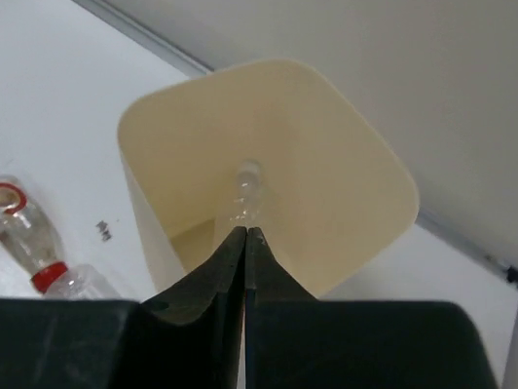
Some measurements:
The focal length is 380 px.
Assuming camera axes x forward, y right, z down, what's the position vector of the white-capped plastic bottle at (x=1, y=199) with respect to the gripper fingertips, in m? (0.296, -0.301, -0.004)
